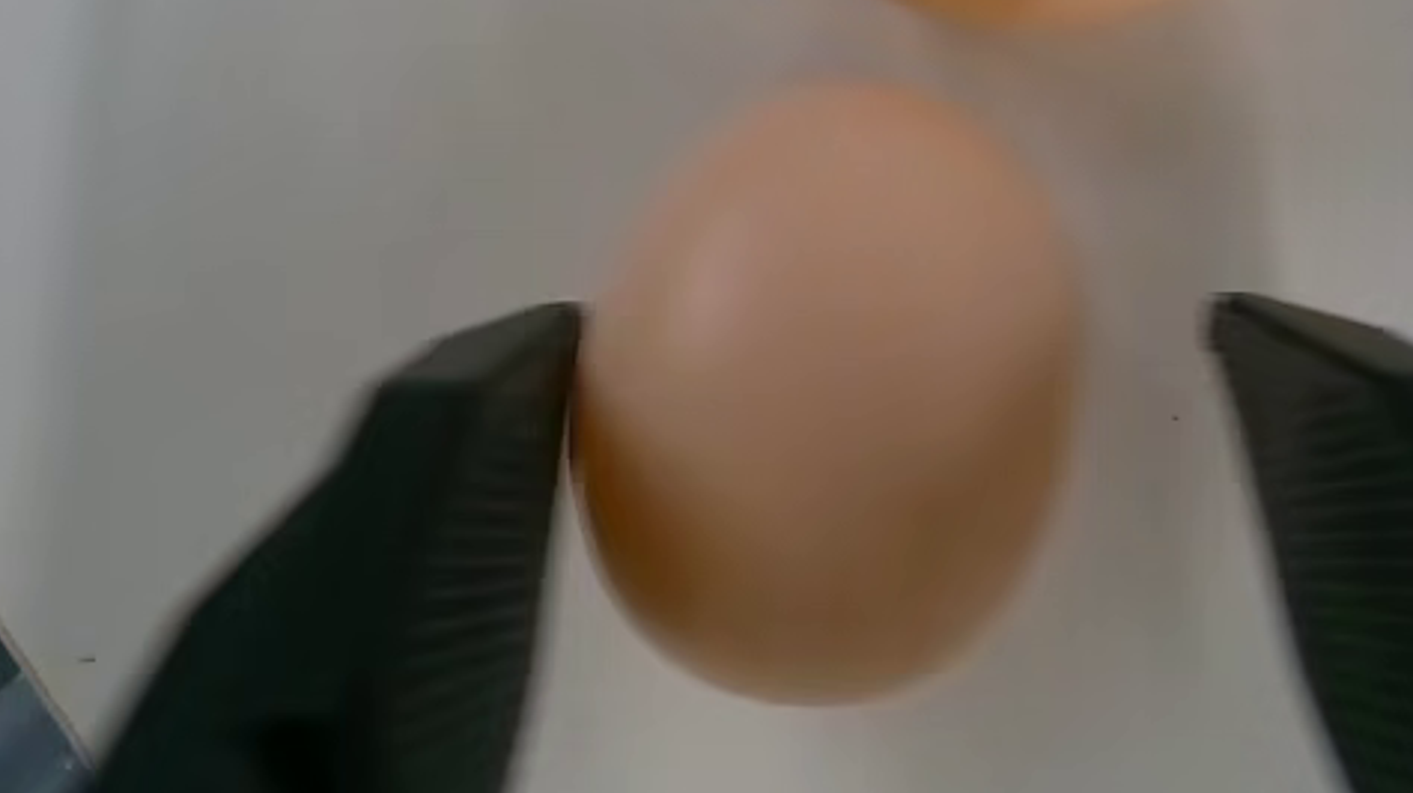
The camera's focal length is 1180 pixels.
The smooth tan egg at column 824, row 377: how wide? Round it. 4cm
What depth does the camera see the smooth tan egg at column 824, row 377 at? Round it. 8cm
